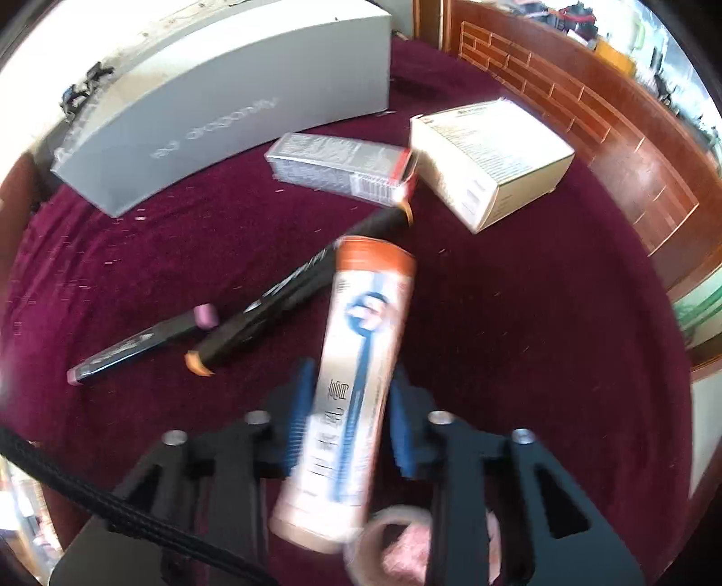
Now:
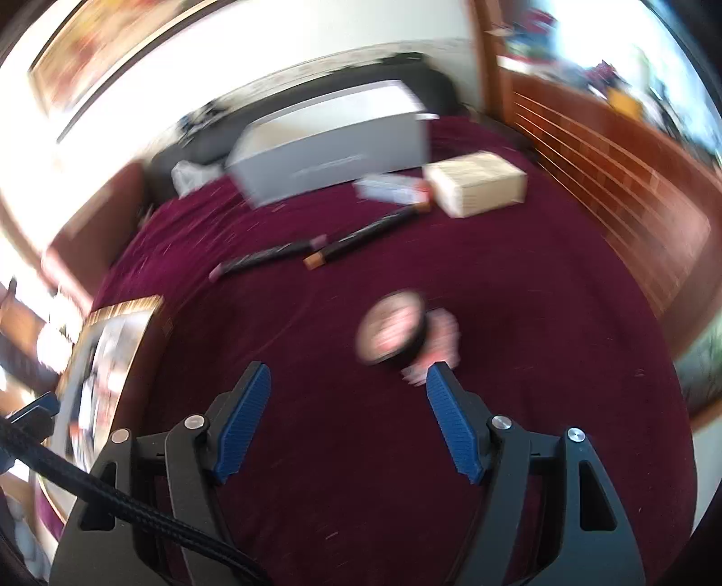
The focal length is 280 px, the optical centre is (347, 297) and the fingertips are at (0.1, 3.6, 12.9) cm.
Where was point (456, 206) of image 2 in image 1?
[473, 209]
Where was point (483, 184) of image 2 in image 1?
[524, 175]
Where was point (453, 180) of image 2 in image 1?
[475, 166]
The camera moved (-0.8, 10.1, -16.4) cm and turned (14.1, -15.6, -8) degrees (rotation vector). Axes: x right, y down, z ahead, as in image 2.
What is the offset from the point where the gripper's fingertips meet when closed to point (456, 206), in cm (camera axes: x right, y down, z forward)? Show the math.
Same point in image 1: (473, 209)
Lens distortion: noticeable, but triangulation still works here
Corrected for the turn = (473, 209) rotated by (-14.1, 15.6, 8) degrees = (581, 298)
Disparity in x = 581 - 456 = 125 px
Pixels from centre = 581 - 347 = 234 px
Depth = (focal length · move right - pixels from centre · move ahead) / disparity = (280 · (-0.8) - 234 · (-16.4)) / 125 = (-224 - (-3837.6)) / 125 = 3613.6 / 125 = 28.9 cm
Right of the camera ≈ 12.5 cm
Down from the camera ≈ -10.4 cm
Offset = (right, down, depth) - fingertips = (12.5, -10.4, 28.9) - (0.1, 3.6, 12.9) = (12.4, -14.0, 16.0) cm
Between the fingers? no
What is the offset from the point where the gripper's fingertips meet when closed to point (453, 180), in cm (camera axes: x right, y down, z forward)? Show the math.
Same point in image 1: (475, 166)
Lens distortion: noticeable, but triangulation still works here
Corrected for the turn = (475, 166) rotated by (-14.1, 15.6, 8) degrees = (582, 253)
Disparity in x = 582 - 453 = 129 px
Pixels from centre = 582 - 347 = 235 px
Depth = (focal length · move right - pixels from centre · move ahead) / disparity = (280 · (-0.8) - 235 · (-16.4)) / 129 = (-224 - (-3854)) / 129 = 3630 / 129 = 28.1 cm
Right of the camera ≈ 12.1 cm
Down from the camera ≈ -13.3 cm
Offset = (right, down, depth) - fingertips = (12.1, -13.3, 28.1) - (0.1, 3.6, 12.9) = (12.0, -16.9, 15.2) cm
Between the fingers? no
